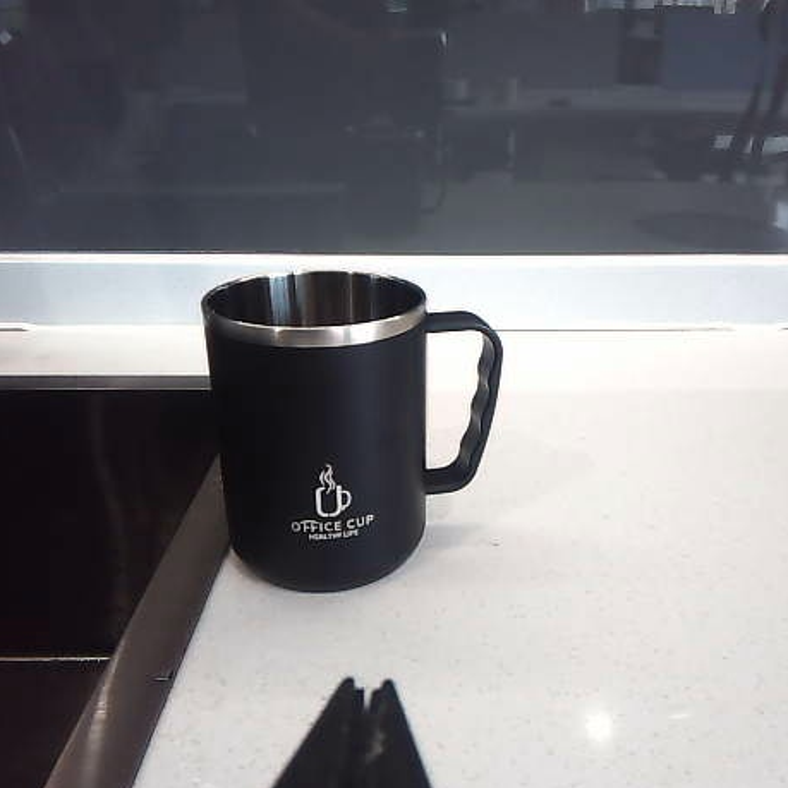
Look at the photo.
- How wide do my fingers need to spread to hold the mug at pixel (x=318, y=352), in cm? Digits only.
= 11
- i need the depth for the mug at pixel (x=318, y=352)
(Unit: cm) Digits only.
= 26
